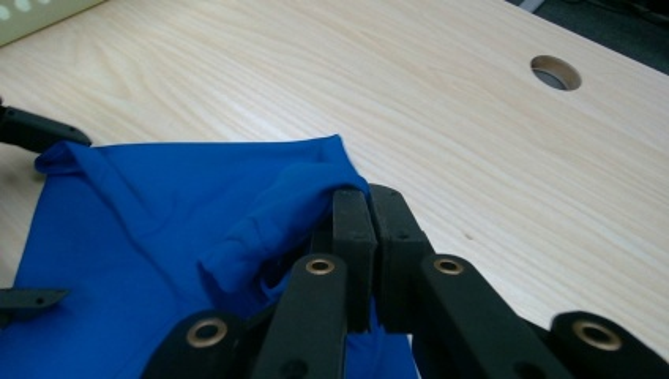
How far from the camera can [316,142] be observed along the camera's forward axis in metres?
0.24

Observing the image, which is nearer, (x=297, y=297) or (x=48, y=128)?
(x=297, y=297)

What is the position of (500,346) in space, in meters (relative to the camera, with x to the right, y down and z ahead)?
(0.025, 0.024, 0.051)

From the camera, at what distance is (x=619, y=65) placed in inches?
13.65

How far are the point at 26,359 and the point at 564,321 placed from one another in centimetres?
21.6

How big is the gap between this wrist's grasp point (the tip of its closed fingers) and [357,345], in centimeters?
9.8

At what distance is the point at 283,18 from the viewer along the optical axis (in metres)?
0.32

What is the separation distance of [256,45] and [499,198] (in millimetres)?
232

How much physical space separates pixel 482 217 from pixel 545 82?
18.2cm

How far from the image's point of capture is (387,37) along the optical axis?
12.77 inches

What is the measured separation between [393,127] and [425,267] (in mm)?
205

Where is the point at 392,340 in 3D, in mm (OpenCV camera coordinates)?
(31, 81, 182)

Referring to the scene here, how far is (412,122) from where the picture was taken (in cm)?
27.0

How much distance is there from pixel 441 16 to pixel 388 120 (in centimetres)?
16.8

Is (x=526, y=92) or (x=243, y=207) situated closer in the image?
(x=243, y=207)

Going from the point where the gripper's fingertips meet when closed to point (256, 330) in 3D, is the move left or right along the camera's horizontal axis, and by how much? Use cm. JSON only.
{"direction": "left", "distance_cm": 2.3}

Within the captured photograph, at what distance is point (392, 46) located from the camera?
0.32m

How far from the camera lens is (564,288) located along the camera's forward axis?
21.2cm

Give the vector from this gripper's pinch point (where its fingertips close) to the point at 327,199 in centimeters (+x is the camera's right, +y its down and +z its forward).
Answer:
(-1.1, -0.3, 1.5)

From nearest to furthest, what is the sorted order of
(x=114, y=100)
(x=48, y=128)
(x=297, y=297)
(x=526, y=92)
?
1. (x=297, y=297)
2. (x=48, y=128)
3. (x=114, y=100)
4. (x=526, y=92)

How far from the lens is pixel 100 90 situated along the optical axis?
24.9 cm

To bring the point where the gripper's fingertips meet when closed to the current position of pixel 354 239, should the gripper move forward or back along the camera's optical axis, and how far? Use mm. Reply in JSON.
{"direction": "back", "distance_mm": 33}

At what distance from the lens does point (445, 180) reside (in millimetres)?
243

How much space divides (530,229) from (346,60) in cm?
19.7

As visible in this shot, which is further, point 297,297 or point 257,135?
point 257,135

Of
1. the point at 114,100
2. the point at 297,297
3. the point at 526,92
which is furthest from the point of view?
the point at 526,92

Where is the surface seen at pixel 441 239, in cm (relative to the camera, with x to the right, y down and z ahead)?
(6.8, 3.2, 21.9)
